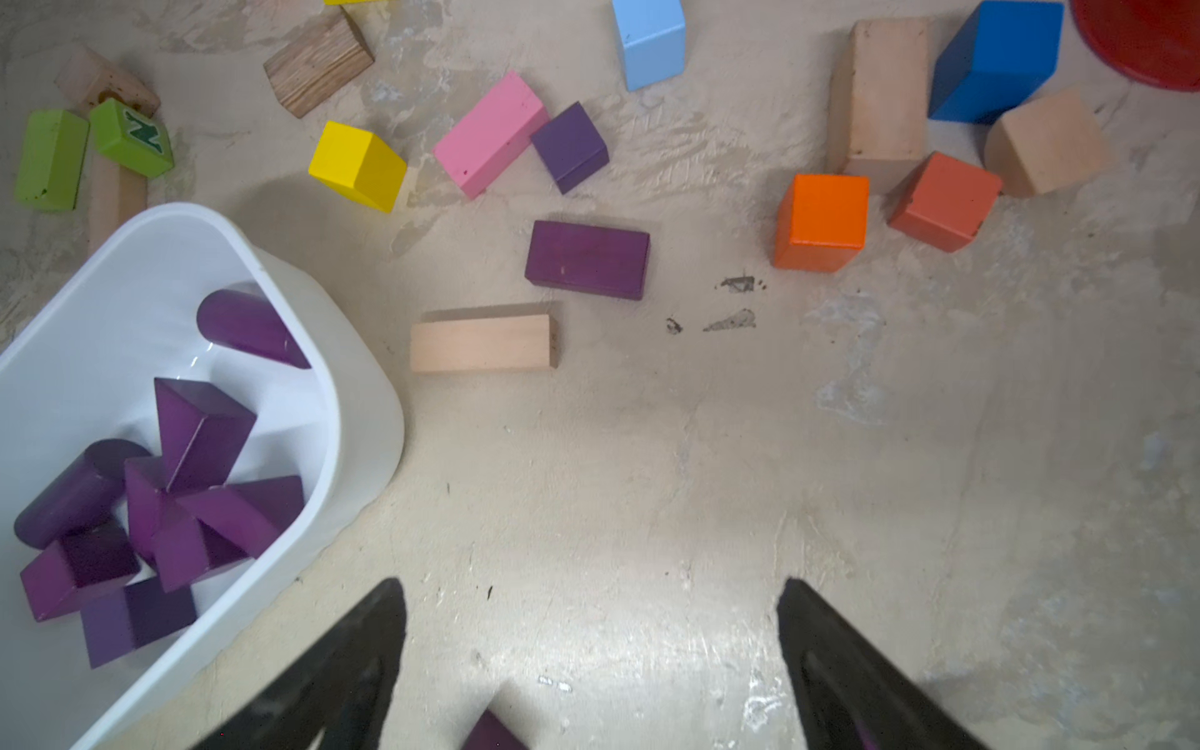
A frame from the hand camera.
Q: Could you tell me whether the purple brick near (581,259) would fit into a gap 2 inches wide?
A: Yes
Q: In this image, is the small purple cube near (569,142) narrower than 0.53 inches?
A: No
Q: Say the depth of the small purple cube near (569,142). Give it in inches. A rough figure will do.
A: About 9 inches
